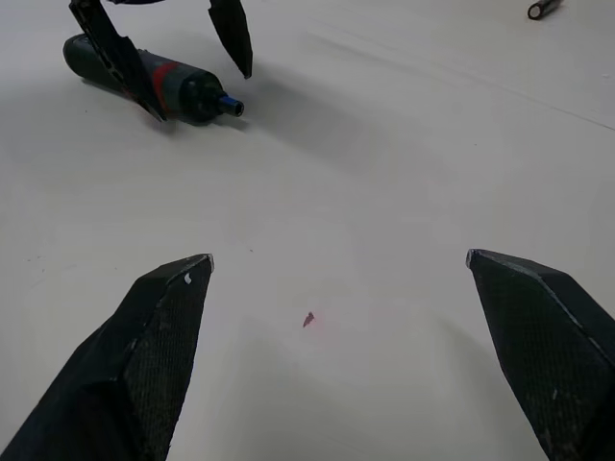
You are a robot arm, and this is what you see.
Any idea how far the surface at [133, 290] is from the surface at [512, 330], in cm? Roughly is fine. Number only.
8
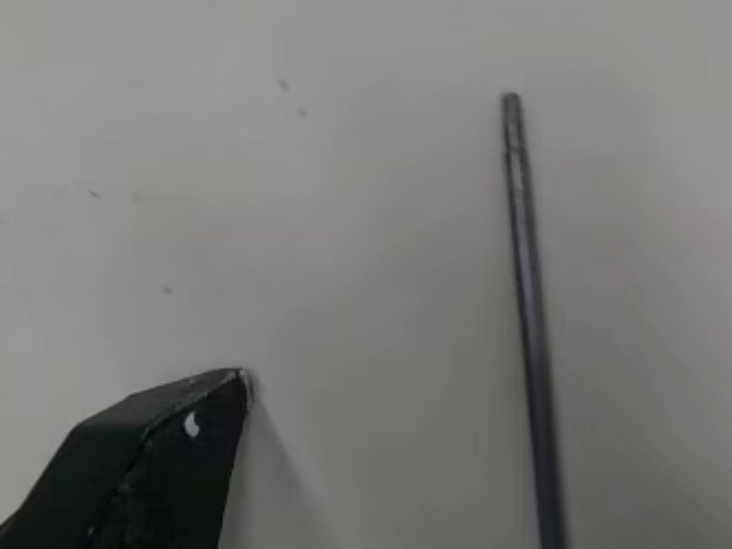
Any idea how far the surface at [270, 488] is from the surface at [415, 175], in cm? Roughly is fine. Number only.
5
